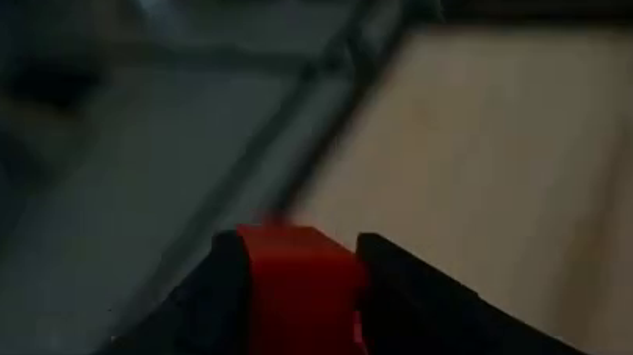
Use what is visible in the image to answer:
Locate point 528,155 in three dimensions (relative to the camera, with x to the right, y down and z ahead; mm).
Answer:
(185, -19, 465)

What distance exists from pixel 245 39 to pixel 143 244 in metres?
1.289

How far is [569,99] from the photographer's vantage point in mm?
488

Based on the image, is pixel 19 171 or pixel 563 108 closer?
pixel 563 108

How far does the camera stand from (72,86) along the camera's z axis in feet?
10.501

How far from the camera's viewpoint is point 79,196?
2.371 meters

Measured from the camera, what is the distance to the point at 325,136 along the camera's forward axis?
1.868 feet

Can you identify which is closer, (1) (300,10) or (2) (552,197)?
(2) (552,197)

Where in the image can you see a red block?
(298, 324)

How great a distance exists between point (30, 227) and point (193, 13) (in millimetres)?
1661

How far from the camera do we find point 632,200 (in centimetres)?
40.4

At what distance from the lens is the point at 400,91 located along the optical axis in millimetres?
587

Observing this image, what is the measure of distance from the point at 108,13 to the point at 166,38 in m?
1.090

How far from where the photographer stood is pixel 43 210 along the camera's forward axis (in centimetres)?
242.1

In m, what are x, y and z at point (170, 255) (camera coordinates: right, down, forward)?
(-0.545, 0.291, 1.841)

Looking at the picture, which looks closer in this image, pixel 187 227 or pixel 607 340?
pixel 607 340

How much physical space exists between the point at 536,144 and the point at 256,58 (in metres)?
2.179

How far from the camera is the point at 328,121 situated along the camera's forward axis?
1.901 ft
